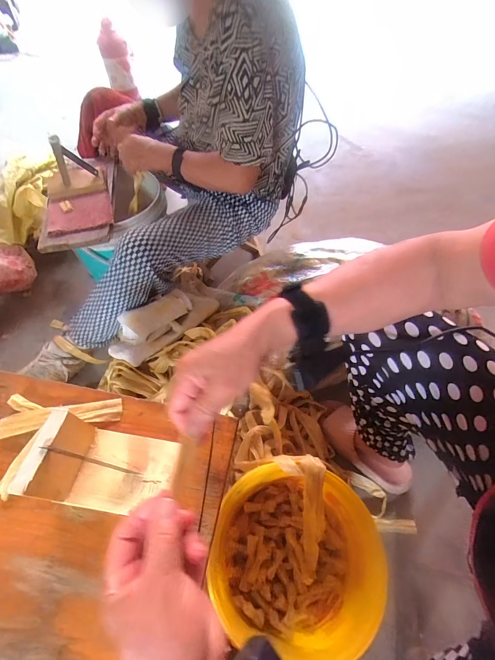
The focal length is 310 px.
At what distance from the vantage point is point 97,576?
0.970 feet

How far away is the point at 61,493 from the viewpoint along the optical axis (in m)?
0.30

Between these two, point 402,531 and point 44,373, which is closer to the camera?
point 402,531

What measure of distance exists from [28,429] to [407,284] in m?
0.44

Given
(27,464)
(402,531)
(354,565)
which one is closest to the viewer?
(27,464)

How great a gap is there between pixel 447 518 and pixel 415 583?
148mm

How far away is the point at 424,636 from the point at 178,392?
69.3 centimetres

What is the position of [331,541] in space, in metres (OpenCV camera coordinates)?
(0.158, 0.399, 0.593)

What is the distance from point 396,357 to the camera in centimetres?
40.1

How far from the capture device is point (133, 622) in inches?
7.76

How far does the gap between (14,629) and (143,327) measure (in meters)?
0.54

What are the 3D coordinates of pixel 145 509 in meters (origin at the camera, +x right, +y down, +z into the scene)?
(-0.078, 0.138, 0.240)

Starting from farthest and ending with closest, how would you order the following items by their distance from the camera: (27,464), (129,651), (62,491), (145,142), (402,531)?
(145,142) → (402,531) → (62,491) → (27,464) → (129,651)

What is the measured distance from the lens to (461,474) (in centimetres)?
40.2

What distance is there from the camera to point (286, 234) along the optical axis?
122.6 cm

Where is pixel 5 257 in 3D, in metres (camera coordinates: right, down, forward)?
(-0.744, -0.223, 0.964)

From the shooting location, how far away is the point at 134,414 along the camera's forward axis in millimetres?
380

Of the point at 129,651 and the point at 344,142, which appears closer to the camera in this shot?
the point at 129,651

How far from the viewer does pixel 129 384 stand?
0.77 meters

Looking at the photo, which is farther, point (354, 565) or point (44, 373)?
point (44, 373)

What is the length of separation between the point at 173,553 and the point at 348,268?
28.6cm

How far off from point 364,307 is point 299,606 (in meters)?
0.55

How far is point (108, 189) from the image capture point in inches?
32.99
